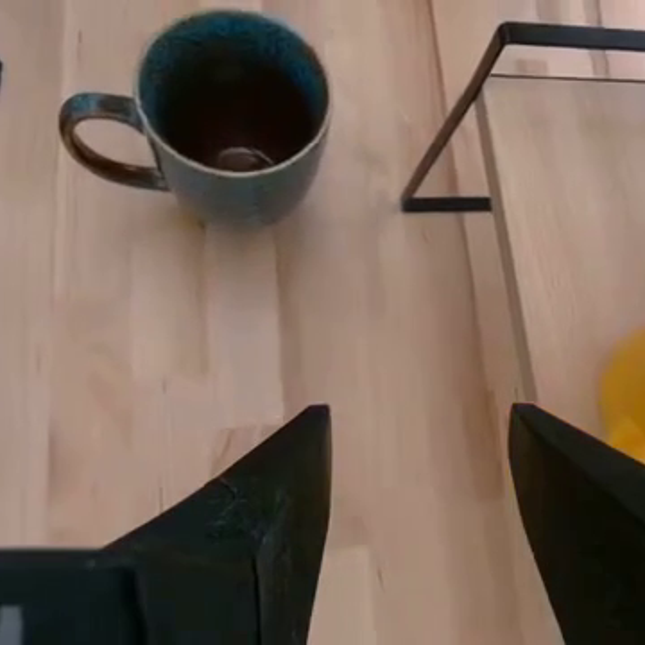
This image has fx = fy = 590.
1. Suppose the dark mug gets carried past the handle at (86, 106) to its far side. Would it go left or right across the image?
Left.
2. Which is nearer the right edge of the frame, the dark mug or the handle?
The dark mug.
